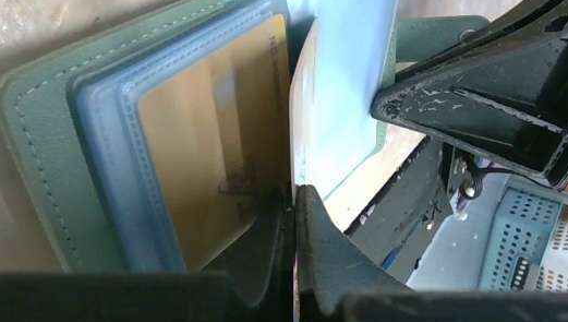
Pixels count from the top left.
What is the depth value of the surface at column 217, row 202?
Its depth is about 12.7 cm.

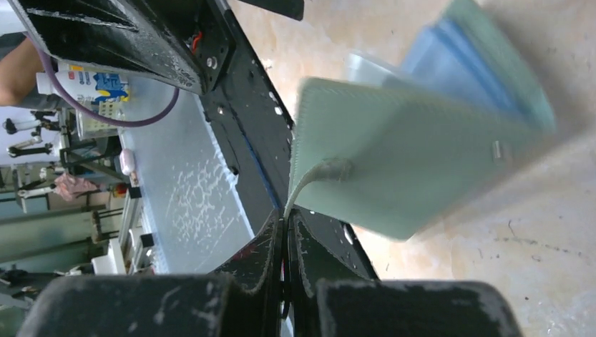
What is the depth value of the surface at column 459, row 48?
Its depth is about 13.1 cm.

